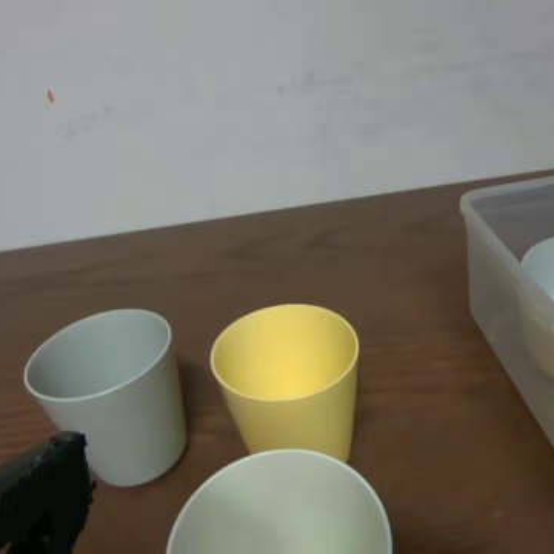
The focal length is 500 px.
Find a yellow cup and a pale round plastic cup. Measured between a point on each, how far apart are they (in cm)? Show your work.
Yellow cup: pixel (285, 353), depth ≈ 30.0 cm
Pale round plastic cup: pixel (100, 374), depth ≈ 30.6 cm
Gap across the image ≈ 11.5 cm
Depth gap = 30.6 - 30.0 = 0.6 cm
Straight-line distance = sqrt(gap across the image^2 + depth gap^2) = sqrt(11.5^2 + 0.6^2) = 11.5 cm
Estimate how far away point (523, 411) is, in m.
0.312
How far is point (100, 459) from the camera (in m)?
0.271
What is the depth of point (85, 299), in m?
0.477
